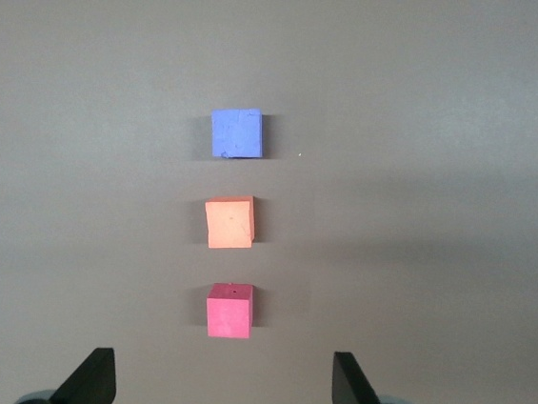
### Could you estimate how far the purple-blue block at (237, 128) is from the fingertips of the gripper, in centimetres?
36.0cm

